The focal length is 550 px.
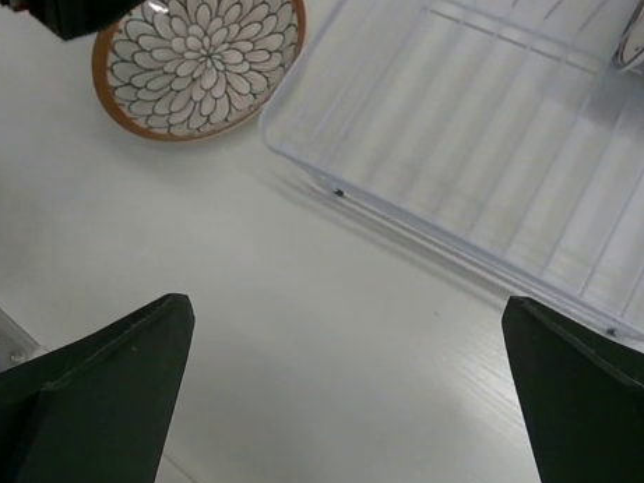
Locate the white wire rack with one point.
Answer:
(315, 173)

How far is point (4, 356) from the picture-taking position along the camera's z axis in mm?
476

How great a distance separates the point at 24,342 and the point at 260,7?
0.367 meters

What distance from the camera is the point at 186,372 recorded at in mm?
447

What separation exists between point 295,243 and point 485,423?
20.1 centimetres

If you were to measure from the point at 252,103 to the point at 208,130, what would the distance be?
44 mm

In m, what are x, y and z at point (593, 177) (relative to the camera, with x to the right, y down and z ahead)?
(0.213, -0.050, 0.418)

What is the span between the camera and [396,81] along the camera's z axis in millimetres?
479

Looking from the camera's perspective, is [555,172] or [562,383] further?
[555,172]

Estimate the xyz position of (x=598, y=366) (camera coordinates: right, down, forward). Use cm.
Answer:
(4.7, 2.1, 9.0)

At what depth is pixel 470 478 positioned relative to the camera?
1.249 feet

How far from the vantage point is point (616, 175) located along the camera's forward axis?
1.360ft

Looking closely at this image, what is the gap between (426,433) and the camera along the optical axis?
1.295ft

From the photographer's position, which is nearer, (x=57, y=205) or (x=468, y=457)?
(x=468, y=457)

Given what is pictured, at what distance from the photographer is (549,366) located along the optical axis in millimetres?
112

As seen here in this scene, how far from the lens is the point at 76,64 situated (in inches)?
22.11

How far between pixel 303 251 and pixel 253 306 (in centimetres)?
6.0

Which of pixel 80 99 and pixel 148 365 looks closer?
pixel 148 365
